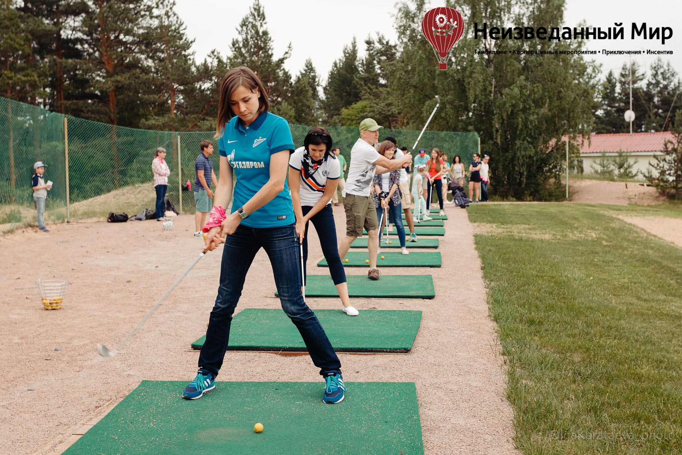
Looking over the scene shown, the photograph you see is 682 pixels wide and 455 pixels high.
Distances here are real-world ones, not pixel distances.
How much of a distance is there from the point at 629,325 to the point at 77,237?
36.9 feet

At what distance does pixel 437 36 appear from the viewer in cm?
1820

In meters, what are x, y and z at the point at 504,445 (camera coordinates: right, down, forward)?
(0.89, 1.19, 3.47)

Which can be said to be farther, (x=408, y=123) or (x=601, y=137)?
(x=601, y=137)

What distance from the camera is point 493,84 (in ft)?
96.4

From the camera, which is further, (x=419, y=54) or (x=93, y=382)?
(x=419, y=54)

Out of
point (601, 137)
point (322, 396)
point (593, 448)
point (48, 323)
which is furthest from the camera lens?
point (601, 137)

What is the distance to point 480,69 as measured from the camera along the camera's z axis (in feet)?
93.7

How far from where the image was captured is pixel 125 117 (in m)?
35.4

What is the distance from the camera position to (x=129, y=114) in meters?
35.8

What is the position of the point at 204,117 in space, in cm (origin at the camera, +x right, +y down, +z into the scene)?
(-746, -598, 3472)

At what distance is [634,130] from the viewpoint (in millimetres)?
72562

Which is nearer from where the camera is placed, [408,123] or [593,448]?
[593,448]

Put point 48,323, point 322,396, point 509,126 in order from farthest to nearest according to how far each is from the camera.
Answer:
1. point 509,126
2. point 48,323
3. point 322,396

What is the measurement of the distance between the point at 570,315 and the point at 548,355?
1.51 meters

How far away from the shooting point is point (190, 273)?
361 inches

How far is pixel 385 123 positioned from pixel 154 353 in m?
51.1

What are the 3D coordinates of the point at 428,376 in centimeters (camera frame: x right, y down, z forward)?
(63, 108, 461)

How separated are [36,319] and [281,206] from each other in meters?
3.94

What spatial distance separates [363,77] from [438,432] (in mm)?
59501

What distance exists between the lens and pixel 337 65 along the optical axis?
64.2 metres

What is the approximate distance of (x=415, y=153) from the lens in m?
25.0

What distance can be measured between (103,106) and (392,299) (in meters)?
29.9
